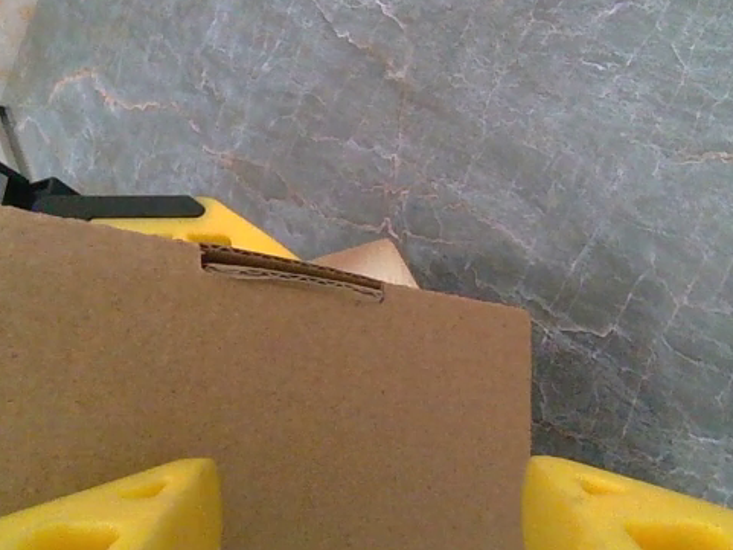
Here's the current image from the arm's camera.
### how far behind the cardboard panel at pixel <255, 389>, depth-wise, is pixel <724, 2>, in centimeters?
8.3

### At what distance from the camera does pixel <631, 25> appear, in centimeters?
19.9

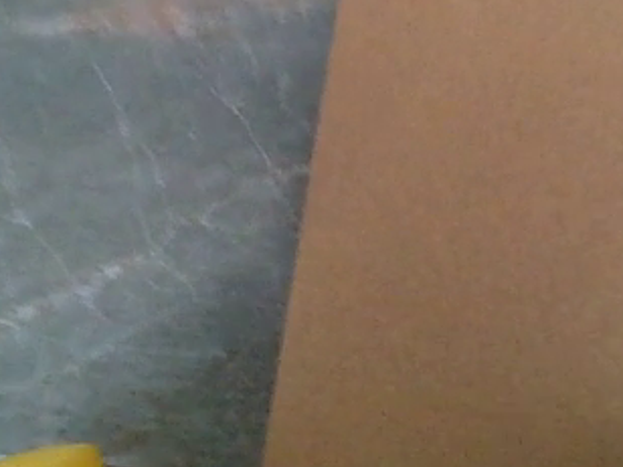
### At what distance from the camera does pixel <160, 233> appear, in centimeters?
15.2

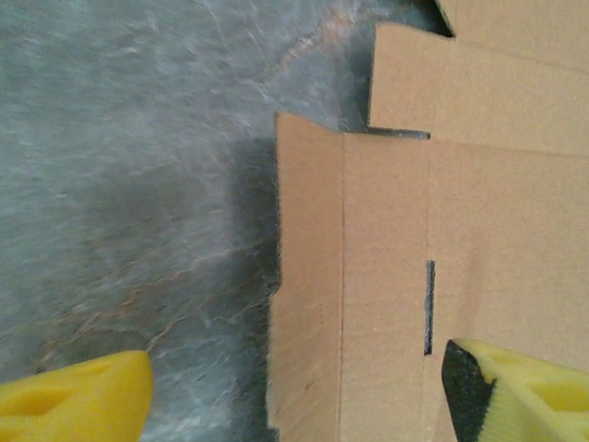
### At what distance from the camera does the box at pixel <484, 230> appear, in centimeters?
16.8

